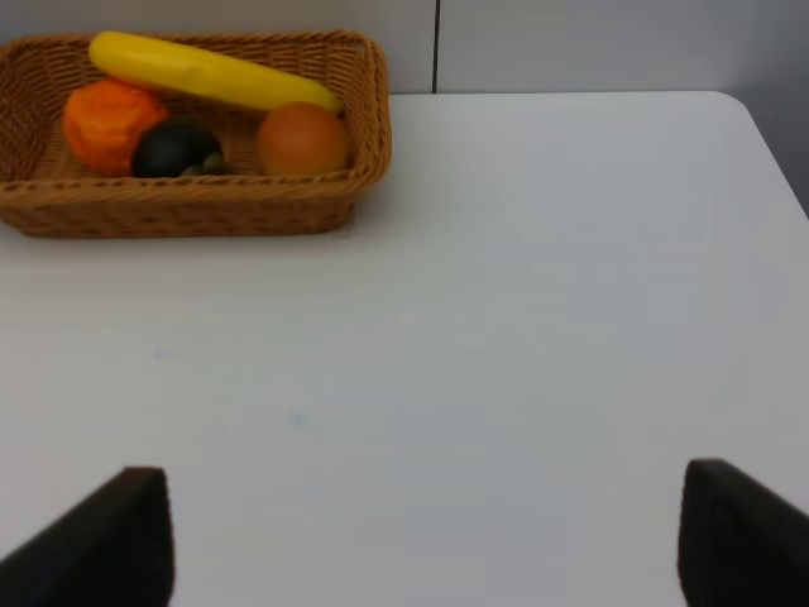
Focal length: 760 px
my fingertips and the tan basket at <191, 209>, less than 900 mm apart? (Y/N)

Y

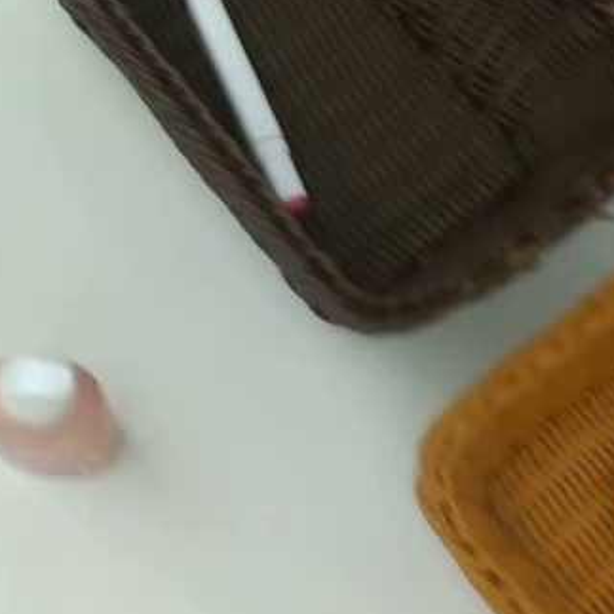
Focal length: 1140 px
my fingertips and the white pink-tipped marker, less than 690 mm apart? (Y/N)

Y

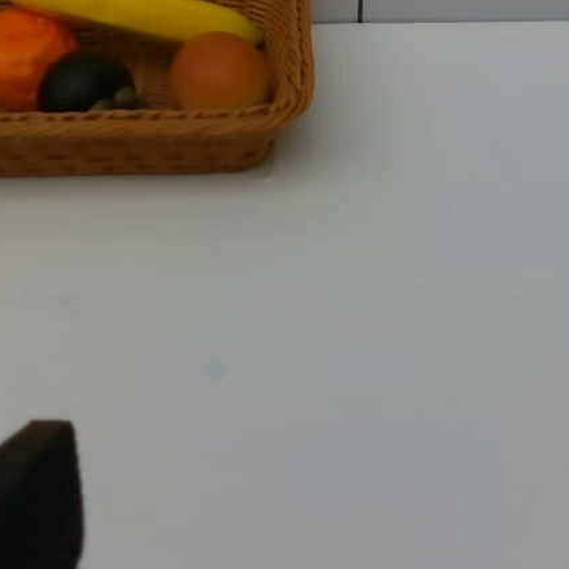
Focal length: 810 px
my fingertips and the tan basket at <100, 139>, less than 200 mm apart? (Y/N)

N

